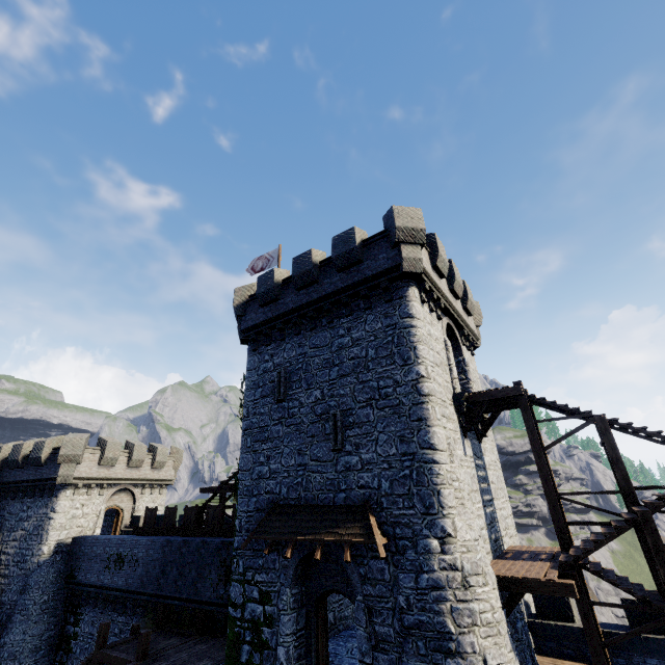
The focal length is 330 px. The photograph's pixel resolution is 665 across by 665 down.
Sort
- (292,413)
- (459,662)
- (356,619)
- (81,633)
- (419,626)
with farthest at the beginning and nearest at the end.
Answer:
(81,633), (292,413), (356,619), (419,626), (459,662)

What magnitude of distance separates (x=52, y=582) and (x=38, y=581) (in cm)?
76

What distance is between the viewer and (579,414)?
12695 millimetres

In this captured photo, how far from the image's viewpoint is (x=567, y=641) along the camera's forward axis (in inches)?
497

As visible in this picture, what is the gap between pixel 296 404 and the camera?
592 inches

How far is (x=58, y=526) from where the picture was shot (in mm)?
23219

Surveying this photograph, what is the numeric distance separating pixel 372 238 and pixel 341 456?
374 inches

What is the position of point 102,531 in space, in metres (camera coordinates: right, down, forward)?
(-21.30, 18.41, 30.77)

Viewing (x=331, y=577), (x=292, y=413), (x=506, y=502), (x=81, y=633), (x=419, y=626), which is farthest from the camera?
(x=81, y=633)

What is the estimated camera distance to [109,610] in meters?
20.0

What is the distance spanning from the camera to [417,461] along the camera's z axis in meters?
11.1

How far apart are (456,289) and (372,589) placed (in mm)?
13609

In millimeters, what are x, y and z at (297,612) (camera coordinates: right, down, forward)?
(-1273, 10238, 12156)

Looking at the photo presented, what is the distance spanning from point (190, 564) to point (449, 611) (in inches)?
578

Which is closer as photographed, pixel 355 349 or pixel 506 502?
pixel 355 349

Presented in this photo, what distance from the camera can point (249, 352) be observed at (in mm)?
18250

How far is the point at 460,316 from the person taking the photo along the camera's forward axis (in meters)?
18.0

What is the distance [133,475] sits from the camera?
28.6 metres

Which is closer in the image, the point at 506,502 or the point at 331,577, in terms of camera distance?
the point at 331,577

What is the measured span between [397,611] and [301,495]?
4.96m

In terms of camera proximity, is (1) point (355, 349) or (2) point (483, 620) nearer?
(2) point (483, 620)

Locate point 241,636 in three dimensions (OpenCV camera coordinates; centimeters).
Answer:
(-349, 1166, 1276)

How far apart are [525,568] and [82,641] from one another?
2631 centimetres
